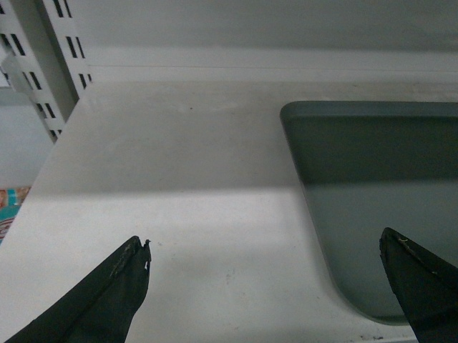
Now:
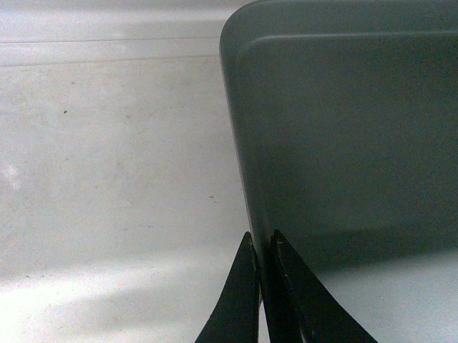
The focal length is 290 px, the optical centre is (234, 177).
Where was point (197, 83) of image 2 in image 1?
[277, 97]
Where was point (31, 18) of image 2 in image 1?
[178, 51]
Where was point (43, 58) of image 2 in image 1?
[175, 77]
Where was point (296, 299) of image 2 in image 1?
on the gripper
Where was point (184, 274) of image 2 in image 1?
[281, 198]
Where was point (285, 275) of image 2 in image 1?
on the gripper
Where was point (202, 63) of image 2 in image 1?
[279, 86]
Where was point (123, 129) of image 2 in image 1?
[231, 119]
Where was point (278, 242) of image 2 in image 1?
on the gripper
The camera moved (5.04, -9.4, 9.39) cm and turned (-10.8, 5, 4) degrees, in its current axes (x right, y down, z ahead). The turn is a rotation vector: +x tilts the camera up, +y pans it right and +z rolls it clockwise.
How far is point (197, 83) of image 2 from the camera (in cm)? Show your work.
Same point in image 1: (277, 97)
Lens distortion: small
Without the rotation = (277, 97) rotated by (10.8, -5, -4) degrees = (246, 33)
Shift in y = 33 - 83 = -50 px
Pixels from centre = 33 - 177 = -144 px
Depth = (focal length * move down - pixels from centre * move ahead) / shift = (290 * (-9.4) - (-144) * 9.39) / (-50) = (-2726 - (-1352.16)) / (-50) = -1373.84 / (-50) = 27.5 cm
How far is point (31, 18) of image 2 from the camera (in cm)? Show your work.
Same point in image 1: (178, 51)
Lens distortion: small
Without the rotation = (178, 51) rotated by (10.8, -5, -4) degrees = (131, -19)
Shift in x = 131 - 31 = 100 px
Pixels from centre = 131 - 234 = -103 px
Depth = (focal length * move right - pixels from centre * move ahead) / shift = (290 * 5.04 - (-103) * 9.39) / 100 = (1461.6 - (-967.17)) / 100 = 2428.77 / 100 = 24.3 cm
